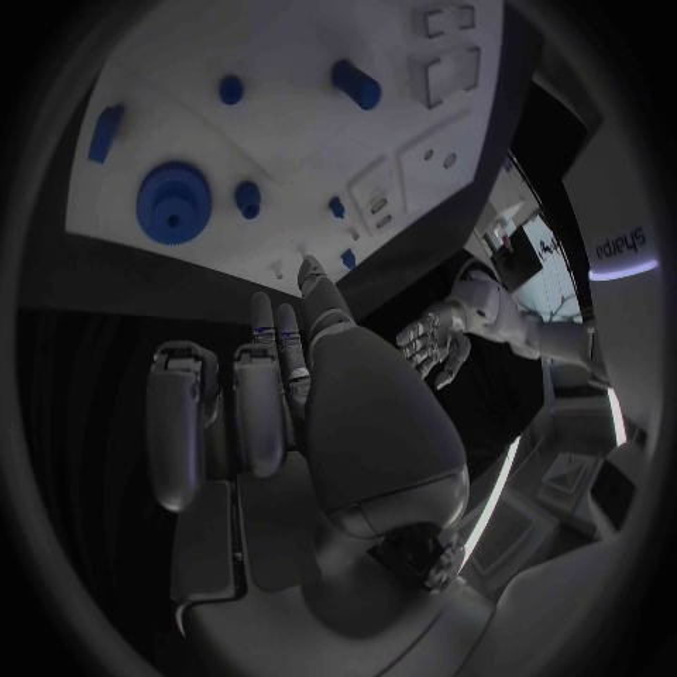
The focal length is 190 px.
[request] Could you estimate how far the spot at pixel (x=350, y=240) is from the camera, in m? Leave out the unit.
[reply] 0.274
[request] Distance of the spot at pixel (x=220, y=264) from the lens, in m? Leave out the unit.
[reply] 0.186
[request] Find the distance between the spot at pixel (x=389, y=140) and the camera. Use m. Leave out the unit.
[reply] 0.149
